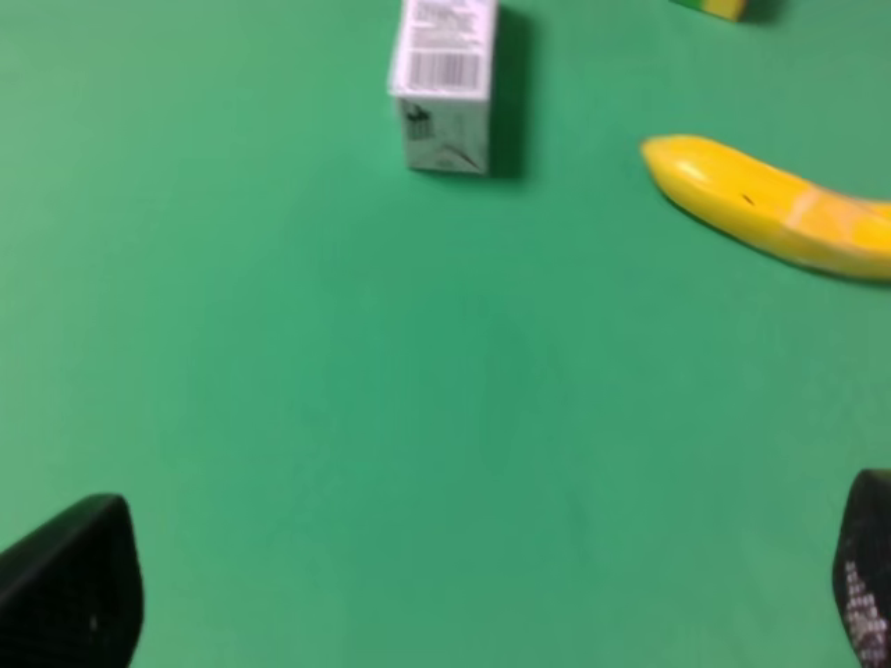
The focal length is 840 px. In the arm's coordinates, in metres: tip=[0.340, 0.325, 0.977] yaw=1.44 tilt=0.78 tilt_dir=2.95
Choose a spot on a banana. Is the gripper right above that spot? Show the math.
Banana: pixel (773, 209)
Going straight down, the gripper lands at: (429, 624)
Error right in the image ≈ 0.155 m
Error up in the image ≈ 0.176 m
Image right, in the arm's axes = (cos(yaw), sin(yaw)) = (cos(1.44), sin(1.44)) = (0.130, 0.991)
Image up, in the arm's axes = (-sin(yaw), cos(yaw)) = (-0.991, 0.130)
Move = error right × image right + error up × image up = 0.155 × (0.130, 0.991) + 0.176 × (-0.991, 0.130) = (-0.154, 0.176) m
New position = tip + move = (0.340, 0.325) + (-0.154, 0.176) = (0.186, 0.501) m
Distance to move = √((-0.154)² + 0.176²) = 0.234 m
Lined up (within 0.02 m)? 0.234 ≥ 0.02, so no
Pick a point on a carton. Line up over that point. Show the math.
Carton: pixel (446, 82)
Going straight down, the gripper lands at: (429, 624)
Error right in the image ≈ 0.006 m
Error up in the image ≈ 0.220 m
Image right, in the arm's axes = (cos(yaw), sin(yaw)) = (cos(1.44), sin(1.44)) = (0.130, 0.991)
Image up, in the arm's axes = (-sin(yaw), cos(yaw)) = (-0.991, 0.130)
Move = error right × image right + error up × image up = 0.006 × (0.130, 0.991) + 0.220 × (-0.991, 0.130) = (-0.217, 0.035) m
New position = tip + move = (0.340, 0.325) + (-0.217, 0.035) = (0.123, 0.360) m
Distance to move = √((-0.217)² + 0.035²) = 0.220 m
Already lined up (within 0.02 m)? 0.220 ≥ 0.02, so no
